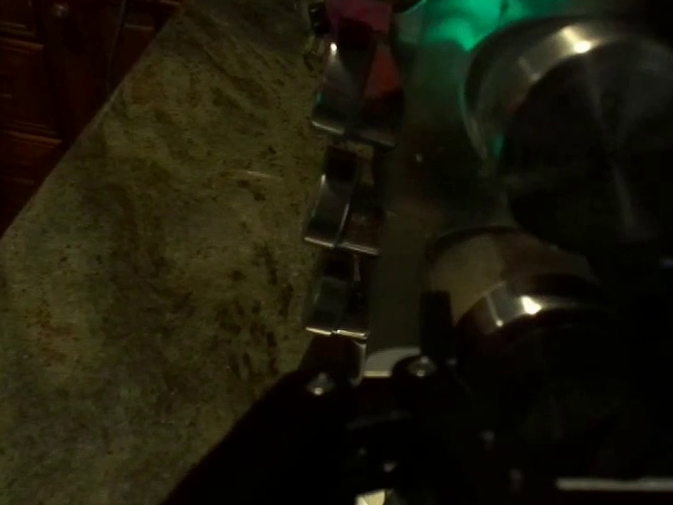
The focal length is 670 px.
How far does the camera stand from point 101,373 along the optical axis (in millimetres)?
363

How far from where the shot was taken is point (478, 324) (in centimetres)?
14.7

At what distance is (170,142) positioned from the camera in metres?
0.518

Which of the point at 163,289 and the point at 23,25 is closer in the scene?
the point at 163,289

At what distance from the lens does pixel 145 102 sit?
0.553 m

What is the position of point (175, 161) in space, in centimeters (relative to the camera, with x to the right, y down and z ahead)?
(-11.4, -6.5, 50.0)

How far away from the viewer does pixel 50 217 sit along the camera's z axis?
446 millimetres

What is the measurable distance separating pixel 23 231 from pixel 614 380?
1.272ft

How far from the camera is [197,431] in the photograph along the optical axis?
342 millimetres

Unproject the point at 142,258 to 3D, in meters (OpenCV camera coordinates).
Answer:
(-0.117, 0.004, 0.426)

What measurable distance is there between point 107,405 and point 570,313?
273mm

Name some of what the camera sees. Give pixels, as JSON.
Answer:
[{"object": "bottle", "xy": [489, 262]}]

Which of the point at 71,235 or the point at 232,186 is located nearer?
the point at 71,235

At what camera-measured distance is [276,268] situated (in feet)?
1.416

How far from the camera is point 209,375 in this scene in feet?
1.207

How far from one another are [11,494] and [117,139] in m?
0.276

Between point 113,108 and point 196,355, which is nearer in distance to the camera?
point 196,355

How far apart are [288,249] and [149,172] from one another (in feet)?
0.391
